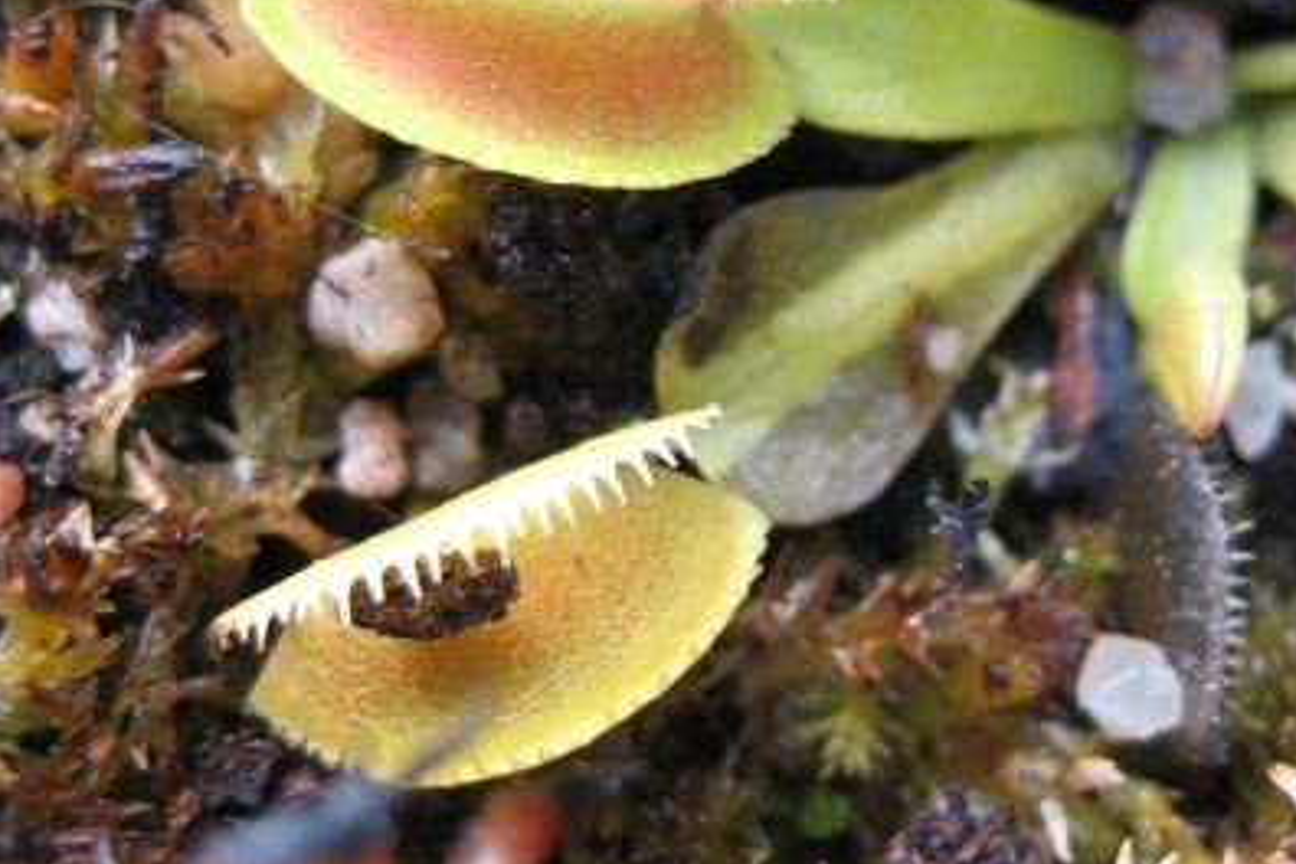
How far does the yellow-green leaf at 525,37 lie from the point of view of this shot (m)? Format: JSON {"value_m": 0.081}
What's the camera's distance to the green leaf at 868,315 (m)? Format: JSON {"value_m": 0.089}
